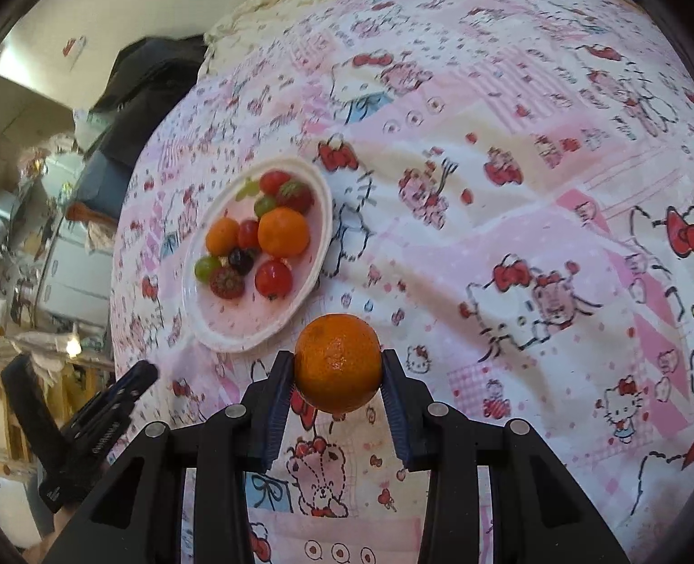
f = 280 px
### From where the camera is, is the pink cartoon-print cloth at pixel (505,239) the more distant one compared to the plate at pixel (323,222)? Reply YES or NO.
NO.

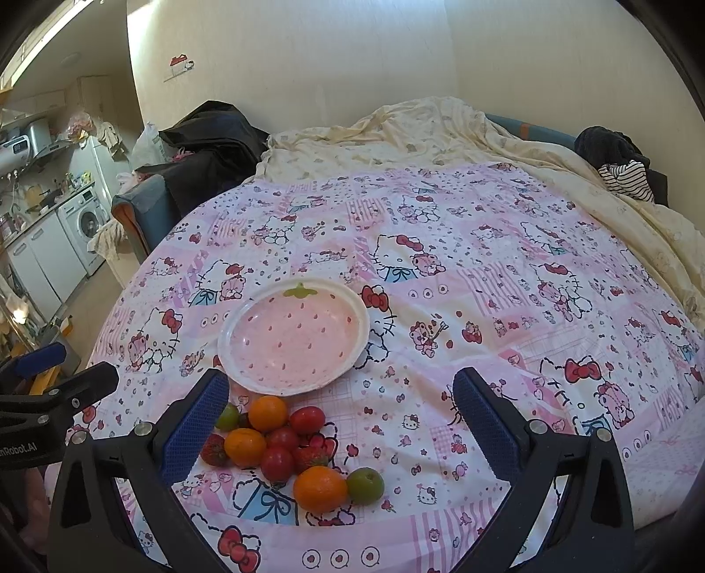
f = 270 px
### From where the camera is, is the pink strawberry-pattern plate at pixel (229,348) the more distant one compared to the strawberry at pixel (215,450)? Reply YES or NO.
YES.

